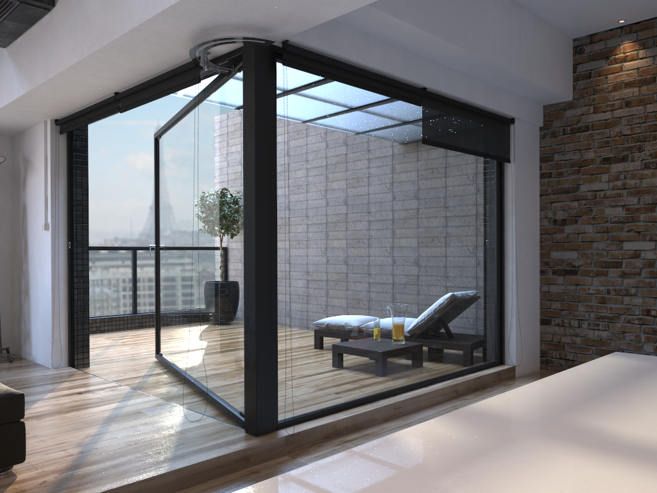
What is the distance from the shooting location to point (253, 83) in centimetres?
293

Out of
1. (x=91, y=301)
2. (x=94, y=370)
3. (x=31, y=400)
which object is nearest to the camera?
(x=31, y=400)

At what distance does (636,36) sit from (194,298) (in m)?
3.97

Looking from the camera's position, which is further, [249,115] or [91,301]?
[91,301]

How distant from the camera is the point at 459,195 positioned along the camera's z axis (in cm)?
437

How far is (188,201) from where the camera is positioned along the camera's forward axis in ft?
13.8

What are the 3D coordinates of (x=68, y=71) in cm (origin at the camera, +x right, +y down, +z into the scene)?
(-158, -111, 345)

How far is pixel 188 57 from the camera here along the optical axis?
3205 millimetres

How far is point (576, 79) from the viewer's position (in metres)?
4.81

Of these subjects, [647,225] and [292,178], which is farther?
[647,225]

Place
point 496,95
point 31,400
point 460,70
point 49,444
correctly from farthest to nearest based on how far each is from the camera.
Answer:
point 496,95
point 460,70
point 31,400
point 49,444

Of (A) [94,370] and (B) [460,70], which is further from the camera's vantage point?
(A) [94,370]

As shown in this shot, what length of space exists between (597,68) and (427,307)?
2513 millimetres

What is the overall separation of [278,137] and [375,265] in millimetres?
1075

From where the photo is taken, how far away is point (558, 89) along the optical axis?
463 cm

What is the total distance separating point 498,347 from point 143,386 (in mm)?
2859

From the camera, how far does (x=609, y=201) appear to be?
4.63 m

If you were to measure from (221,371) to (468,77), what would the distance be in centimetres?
269

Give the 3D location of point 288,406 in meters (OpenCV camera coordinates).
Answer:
(-0.22, 0.83, 3.14)

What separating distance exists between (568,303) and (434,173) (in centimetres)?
180

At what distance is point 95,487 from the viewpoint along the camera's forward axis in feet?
7.58

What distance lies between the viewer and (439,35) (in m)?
3.42

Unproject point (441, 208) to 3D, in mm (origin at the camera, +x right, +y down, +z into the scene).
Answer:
(835, -346, 4193)
